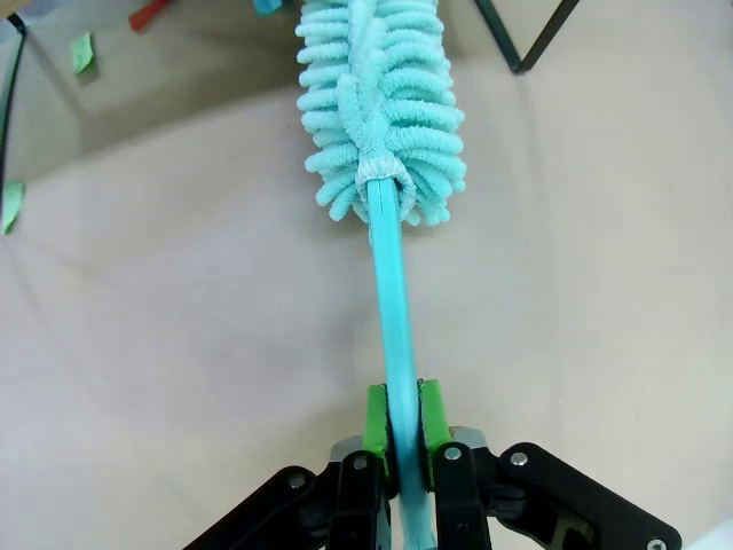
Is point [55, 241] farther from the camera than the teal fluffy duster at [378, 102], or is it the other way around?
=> point [55, 241]
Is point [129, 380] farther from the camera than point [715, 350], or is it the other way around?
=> point [715, 350]
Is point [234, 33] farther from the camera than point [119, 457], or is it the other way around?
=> point [234, 33]
